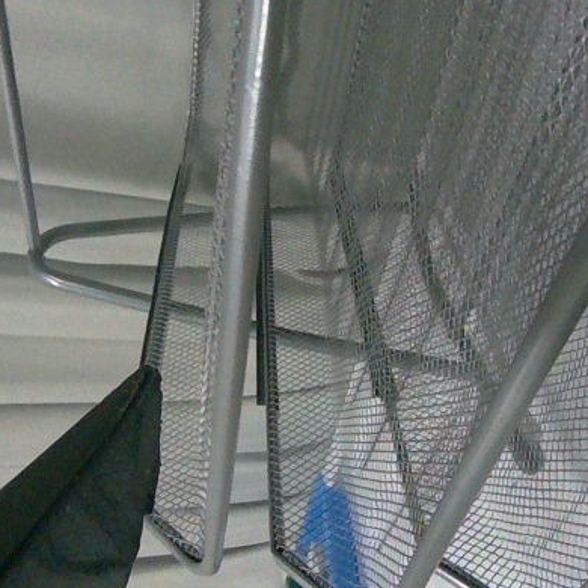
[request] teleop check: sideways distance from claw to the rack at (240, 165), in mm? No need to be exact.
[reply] left: 25
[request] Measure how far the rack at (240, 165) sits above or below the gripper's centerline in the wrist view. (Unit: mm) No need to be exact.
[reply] up: 25
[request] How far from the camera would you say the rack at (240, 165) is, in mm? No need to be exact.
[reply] 110
